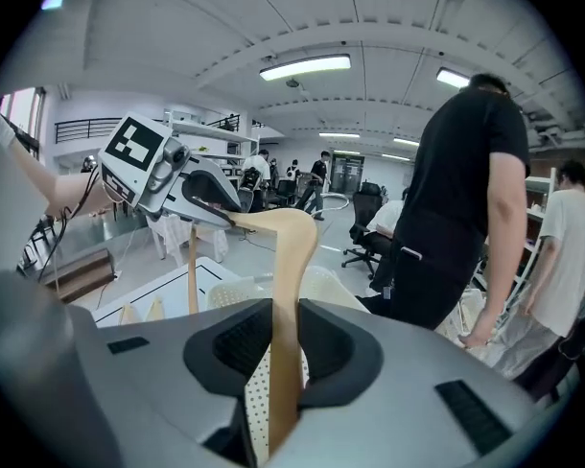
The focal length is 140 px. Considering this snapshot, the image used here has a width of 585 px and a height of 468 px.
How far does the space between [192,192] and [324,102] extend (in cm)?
397.6

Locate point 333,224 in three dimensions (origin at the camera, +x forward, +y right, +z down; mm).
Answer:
(3720, 1060, -233)

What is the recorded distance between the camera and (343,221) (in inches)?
162.01

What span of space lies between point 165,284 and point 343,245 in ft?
8.70

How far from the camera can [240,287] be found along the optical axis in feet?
0.91

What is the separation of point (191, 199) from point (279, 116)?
5.06 metres

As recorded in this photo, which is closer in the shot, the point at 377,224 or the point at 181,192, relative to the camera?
the point at 181,192

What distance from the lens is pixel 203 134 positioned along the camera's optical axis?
87.69 inches

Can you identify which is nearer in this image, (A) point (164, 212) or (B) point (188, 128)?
(A) point (164, 212)

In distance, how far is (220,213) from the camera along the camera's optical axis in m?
0.20

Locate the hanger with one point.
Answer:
(292, 292)

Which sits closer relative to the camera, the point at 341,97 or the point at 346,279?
the point at 346,279

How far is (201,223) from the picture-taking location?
0.20 m

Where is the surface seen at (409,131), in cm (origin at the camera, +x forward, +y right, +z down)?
(307.9, 346.8, -294.4)

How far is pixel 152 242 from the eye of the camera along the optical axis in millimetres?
1985

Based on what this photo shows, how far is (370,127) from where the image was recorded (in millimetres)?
3587

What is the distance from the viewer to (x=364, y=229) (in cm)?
163.2

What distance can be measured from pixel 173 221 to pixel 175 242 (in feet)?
0.69
